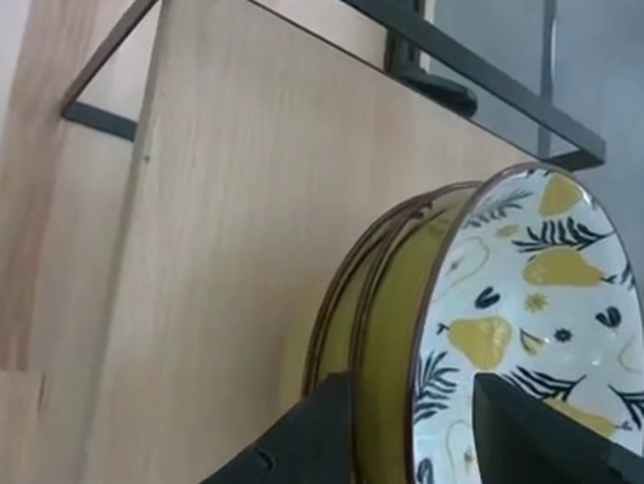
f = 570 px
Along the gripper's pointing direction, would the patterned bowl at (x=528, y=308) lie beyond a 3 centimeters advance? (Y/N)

Y

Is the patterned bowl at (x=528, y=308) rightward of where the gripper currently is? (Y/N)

Y

